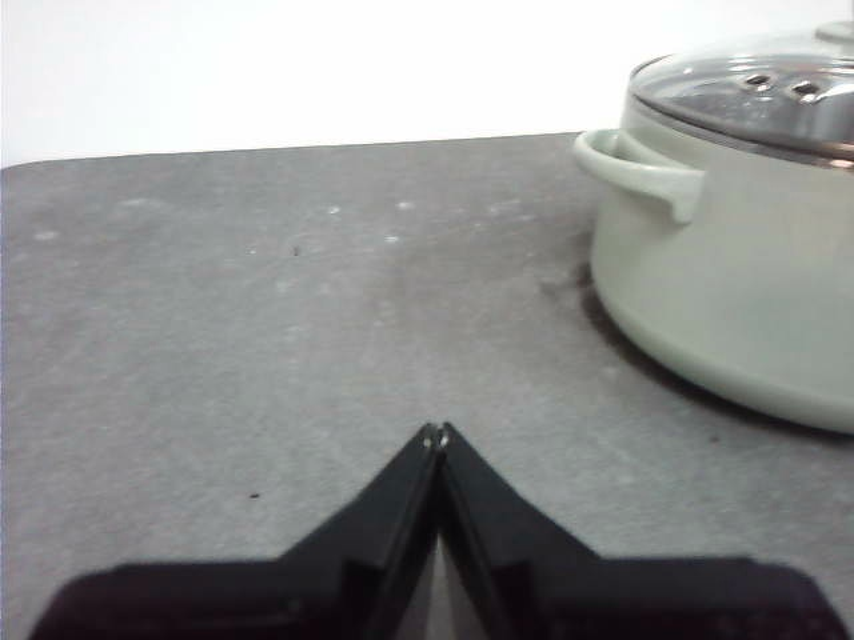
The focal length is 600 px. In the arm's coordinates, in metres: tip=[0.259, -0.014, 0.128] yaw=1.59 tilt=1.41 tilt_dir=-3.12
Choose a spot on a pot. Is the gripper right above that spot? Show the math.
Pot: pixel (747, 295)
Going straight down, the gripper lands: below the image
Gap right in the image ≈ 0.139 m
Gap up in the image ≈ 0.139 m
Image right, in the arm's axes = (cos(yaw), sin(yaw)) = (cos(1.59), sin(1.59)) = (-0.019, 1.000)
Image up, in the arm's axes = (-sin(yaw), cos(yaw)) = (-1.000, -0.019)
Move = gap right · image right + gap up · image up = 0.139 · (-0.019, 1.000) + 0.139 · (-1.000, -0.019) = (-0.142, 0.136) m
Goal = tip + move = (0.259, -0.014) + (-0.142, 0.136) = (0.117, 0.122) m
Length of the move = √((-0.142)² + 0.136²) = 0.197 m
Lined up (within 0.02 m)? 0.197 ≥ 0.02, so no
